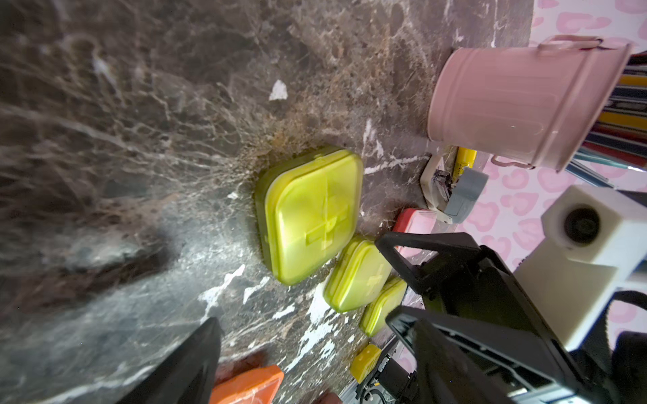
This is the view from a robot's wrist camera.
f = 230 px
Along the viewing direction, how far away is point x=306, y=317?
A) 8.3 inches B) 5.1 inches
A
Which sits in front relative to the camera, point x=460, y=43 or the pink metal bucket at x=518, y=105?
A) the pink metal bucket at x=518, y=105 B) point x=460, y=43
A
Give me the difference in range between point x=416, y=314 and point x=143, y=73, the first being farther.
A) 4.5 inches B) 6.5 inches C) 2.1 inches D) 3.1 inches
C
